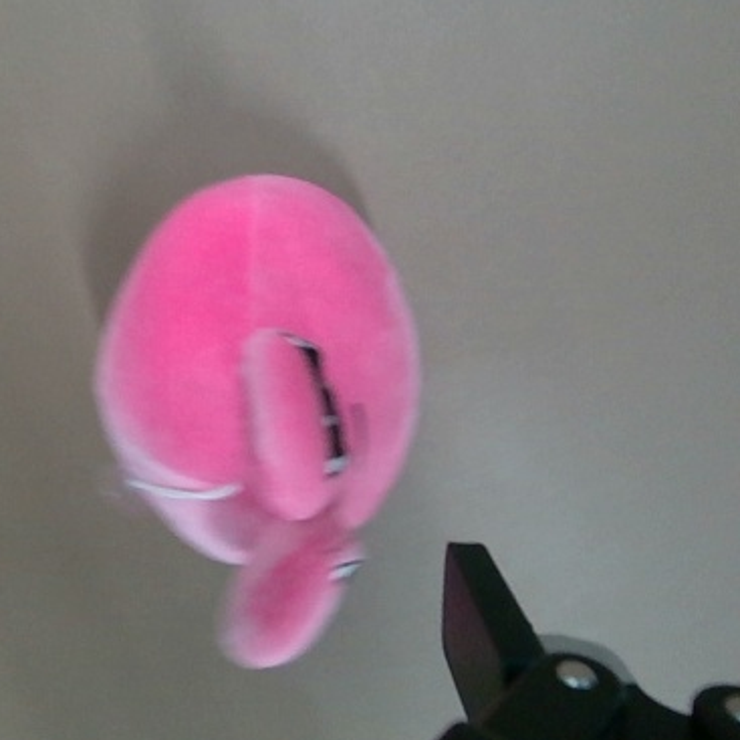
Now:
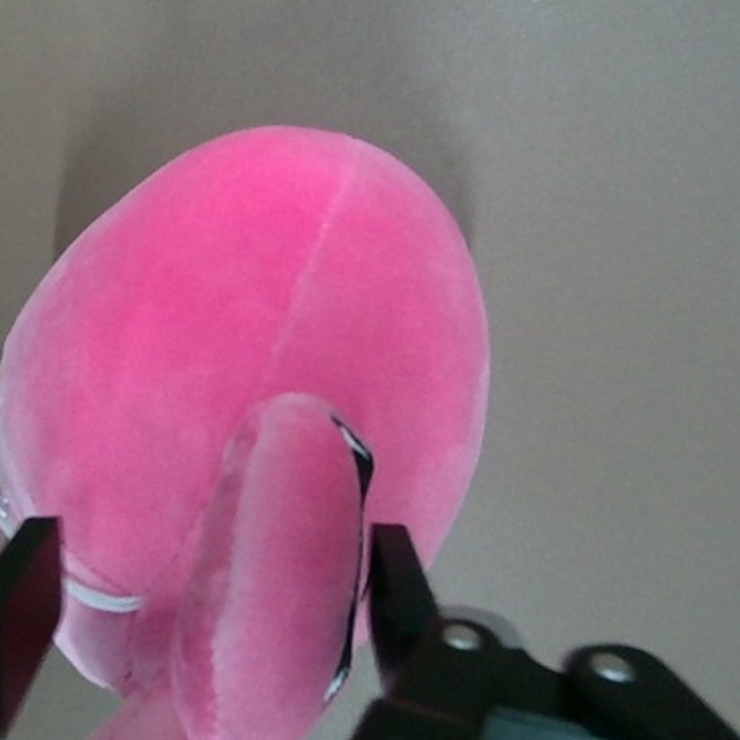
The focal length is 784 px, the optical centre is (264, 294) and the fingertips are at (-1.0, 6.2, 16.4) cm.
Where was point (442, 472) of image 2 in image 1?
[381, 348]
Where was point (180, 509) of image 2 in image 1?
[232, 422]
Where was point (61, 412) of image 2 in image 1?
[148, 405]
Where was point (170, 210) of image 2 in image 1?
[162, 268]
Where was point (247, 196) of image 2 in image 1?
[201, 241]
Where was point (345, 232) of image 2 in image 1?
[266, 236]
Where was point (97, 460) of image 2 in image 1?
[179, 420]
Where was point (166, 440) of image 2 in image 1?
[210, 390]
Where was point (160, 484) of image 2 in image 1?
[217, 414]
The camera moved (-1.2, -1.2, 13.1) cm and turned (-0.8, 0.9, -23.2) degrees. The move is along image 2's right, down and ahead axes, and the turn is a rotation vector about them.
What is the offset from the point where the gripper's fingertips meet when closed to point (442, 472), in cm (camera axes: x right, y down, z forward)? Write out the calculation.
Same point in image 1: (381, 348)
Lens distortion: small
With the camera's turn undone = (381, 348) rotated by (0.8, -0.9, 23.2) degrees = (340, 376)
Disparity in x = 340 - 442 = -102 px
Pixels from centre = 340 - 264 = 76 px
Depth = (focal length * move right - pixels from centre * move ahead) / disparity = (784 * (-1.2) - 76 * 13.1) / (-102) = (-940.8 - 995.6) / (-102) = -1936.4 / (-102) = 19.0 cm
Right of the camera = (x - centre x) * depth / focal length = (442 - 264) * 19.0 / 784 = 4.3 cm
Down from the camera = (y - centre y) * depth / focal length = (472 - 294) * 19.0 / 784 = 4.3 cm
From the fingertips = (right, down, depth) - fingertips = (4.3, 4.3, 19.0) - (-1.0, 6.2, 16.4) = (5.3, -1.9, 2.6) cm
Between the fingers? no
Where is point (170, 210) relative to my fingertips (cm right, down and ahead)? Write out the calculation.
Same point in image 1: (162, 268)
Lens distortion: small
With the camera's turn undone = (162, 268) rotated by (0.8, -0.9, 23.2) degrees = (170, 217)
Disparity in y = 217 - 210 = 7 px, too small to triangulate
Depth: about 18.6 cm
Right of the camera = (x - centre x) * depth / focal length = (170 - 264) * 18.6 / 784 = -2.2 cm
Down from the camera = (y - centre y) * depth / focal length = (210 - 294) * 18.6 / 784 = -2.0 cm
From the fingertips = (right, down, depth) - fingertips = (-2.2, -2.0, 18.6) - (-1.0, 6.2, 16.4) = (-1.2, -8.2, 2.2) cm
Between the fingers? no
